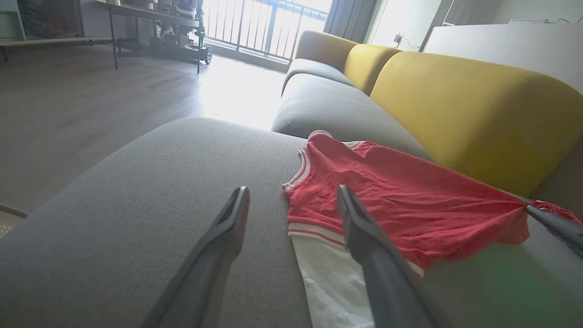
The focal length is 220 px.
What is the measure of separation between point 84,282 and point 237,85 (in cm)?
203.5

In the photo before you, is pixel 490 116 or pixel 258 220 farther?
pixel 490 116

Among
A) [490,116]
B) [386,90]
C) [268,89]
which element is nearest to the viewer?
[490,116]

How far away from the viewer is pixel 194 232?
0.231 meters

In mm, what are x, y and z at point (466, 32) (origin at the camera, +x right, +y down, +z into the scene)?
(1001, -715, 1211)

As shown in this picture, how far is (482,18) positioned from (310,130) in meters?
1.687

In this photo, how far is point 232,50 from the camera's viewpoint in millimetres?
3110

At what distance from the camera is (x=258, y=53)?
10.657ft

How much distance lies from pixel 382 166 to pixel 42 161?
114.3 centimetres

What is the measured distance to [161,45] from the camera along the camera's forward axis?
7.291ft

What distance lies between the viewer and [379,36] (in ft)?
8.068

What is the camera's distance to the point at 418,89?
1.001 metres

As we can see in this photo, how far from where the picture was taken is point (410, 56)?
1213 millimetres

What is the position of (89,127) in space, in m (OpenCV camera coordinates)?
(-0.928, -0.144, 0.998)

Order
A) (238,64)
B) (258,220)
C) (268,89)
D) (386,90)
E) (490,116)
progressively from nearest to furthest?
1. (258,220)
2. (490,116)
3. (386,90)
4. (268,89)
5. (238,64)

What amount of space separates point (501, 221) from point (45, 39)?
7.863 ft

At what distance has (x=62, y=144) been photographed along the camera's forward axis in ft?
2.843

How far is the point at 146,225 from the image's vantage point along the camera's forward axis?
22.6 cm

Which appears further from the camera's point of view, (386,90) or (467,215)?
(386,90)

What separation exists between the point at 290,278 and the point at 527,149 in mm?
827

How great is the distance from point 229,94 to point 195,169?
1.577 m

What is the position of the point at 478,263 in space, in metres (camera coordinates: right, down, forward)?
(0.248, 0.139, 0.280)

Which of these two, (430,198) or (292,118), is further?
(292,118)
